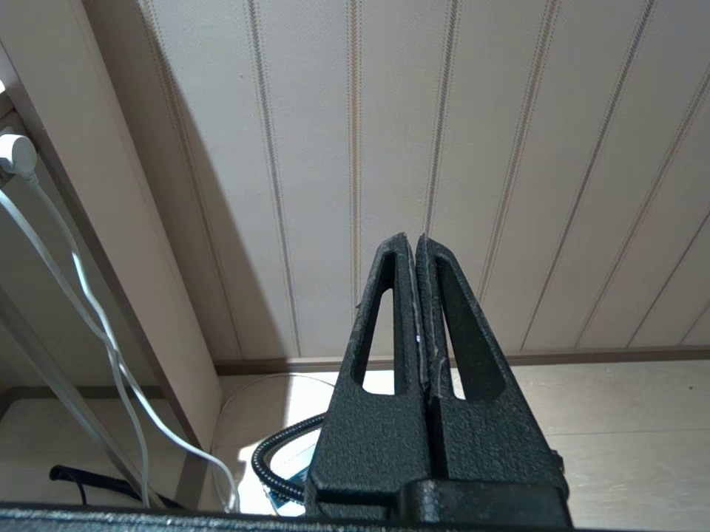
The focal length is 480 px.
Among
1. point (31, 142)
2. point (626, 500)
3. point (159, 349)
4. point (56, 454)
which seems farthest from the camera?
point (56, 454)

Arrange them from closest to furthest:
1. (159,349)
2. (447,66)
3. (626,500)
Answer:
(447,66), (159,349), (626,500)

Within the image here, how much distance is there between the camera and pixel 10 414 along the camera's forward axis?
48.51 inches

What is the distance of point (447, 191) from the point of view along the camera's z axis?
0.81 meters

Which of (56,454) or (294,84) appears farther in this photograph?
(56,454)

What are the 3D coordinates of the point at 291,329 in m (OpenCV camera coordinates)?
(-0.145, 0.145, 1.110)

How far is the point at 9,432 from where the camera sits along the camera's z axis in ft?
3.94

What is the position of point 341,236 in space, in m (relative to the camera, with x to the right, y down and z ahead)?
(-0.025, -0.054, 0.897)

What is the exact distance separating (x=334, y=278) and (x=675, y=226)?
0.64 metres

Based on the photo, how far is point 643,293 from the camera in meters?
0.99

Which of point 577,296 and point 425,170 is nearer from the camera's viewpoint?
point 425,170

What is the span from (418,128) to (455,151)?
0.07 m

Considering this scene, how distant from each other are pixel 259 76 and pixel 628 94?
0.52 m

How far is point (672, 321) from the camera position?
1.05 meters

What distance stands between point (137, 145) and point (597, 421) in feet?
3.54

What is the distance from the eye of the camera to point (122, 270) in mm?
669

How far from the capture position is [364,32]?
63.4 centimetres

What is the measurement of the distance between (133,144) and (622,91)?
0.70m

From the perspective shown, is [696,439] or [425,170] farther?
[696,439]

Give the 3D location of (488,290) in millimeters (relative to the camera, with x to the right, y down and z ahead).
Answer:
(277, 50, 994)

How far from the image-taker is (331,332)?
1.11m

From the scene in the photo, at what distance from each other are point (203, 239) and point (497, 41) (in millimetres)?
599

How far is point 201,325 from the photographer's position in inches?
43.31
